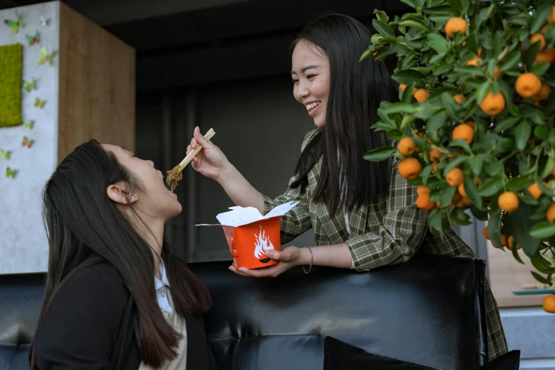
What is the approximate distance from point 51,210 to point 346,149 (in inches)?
30.6

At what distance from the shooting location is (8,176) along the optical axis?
11.9 feet

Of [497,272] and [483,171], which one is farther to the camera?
[497,272]

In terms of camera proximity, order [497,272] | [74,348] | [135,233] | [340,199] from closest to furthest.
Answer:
[74,348], [135,233], [340,199], [497,272]

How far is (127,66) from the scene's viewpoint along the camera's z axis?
434cm

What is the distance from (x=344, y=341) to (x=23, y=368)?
824mm

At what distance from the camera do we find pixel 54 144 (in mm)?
3533

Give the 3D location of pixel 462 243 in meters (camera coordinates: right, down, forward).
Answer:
(0.50, 0.16, 1.69)

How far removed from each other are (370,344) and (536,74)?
0.79 metres

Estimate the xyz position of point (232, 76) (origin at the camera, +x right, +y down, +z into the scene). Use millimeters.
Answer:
(-389, -933, 5371)

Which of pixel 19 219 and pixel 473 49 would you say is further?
pixel 19 219

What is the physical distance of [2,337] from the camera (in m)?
1.67

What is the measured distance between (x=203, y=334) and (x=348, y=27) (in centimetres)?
96

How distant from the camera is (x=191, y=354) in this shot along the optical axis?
1438mm

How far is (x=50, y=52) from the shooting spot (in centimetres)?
362

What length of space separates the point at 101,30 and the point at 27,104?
758 mm

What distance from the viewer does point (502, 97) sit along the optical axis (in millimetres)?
806

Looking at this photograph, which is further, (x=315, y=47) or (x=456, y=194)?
(x=315, y=47)

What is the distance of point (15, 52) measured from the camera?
3684 millimetres

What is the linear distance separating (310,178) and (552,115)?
104 cm

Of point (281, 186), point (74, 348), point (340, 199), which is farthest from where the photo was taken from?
point (281, 186)

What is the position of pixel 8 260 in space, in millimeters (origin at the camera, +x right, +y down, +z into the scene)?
(-1544, 433, 3590)

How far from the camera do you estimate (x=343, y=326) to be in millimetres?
1466
